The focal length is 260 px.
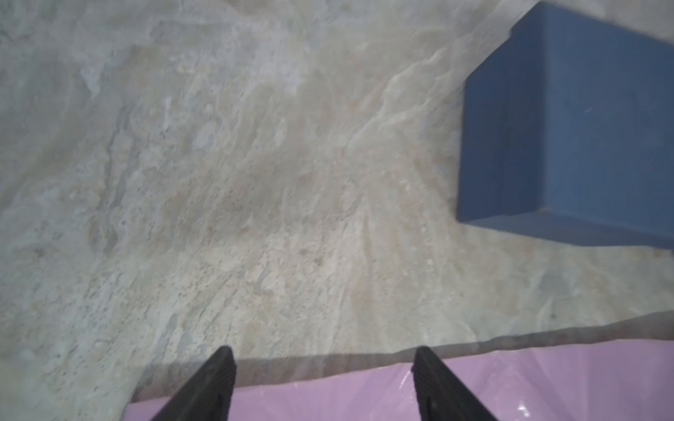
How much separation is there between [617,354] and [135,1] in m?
0.480

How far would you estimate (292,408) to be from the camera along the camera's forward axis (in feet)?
0.578

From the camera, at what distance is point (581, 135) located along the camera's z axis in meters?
0.160

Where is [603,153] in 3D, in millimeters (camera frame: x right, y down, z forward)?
(161, -32, 162)

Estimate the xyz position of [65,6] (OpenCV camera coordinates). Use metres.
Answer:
(-0.199, -0.140, 0.181)

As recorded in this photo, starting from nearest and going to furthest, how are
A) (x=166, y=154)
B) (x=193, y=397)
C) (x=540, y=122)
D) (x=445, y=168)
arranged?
(x=193, y=397)
(x=540, y=122)
(x=166, y=154)
(x=445, y=168)

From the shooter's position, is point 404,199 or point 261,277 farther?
point 404,199

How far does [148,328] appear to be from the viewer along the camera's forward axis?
166 mm

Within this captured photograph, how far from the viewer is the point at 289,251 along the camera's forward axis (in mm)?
190

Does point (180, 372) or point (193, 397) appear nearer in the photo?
point (193, 397)

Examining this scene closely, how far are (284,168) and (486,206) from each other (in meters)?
0.151

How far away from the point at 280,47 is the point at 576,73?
8.04 inches

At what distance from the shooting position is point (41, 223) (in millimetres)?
161

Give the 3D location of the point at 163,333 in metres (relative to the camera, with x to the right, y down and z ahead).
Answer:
(-0.116, 0.076, 0.168)

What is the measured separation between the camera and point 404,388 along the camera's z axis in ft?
0.627

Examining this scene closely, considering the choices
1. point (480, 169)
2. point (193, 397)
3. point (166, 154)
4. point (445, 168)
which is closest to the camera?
point (193, 397)

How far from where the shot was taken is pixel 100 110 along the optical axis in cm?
17.7

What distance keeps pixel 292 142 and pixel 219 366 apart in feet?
0.505

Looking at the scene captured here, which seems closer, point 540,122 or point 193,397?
point 193,397

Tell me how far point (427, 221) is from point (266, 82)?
0.167m

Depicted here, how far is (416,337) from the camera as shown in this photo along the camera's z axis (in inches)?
7.89

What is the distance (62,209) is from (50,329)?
0.235 ft

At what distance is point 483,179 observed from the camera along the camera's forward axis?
0.651 feet
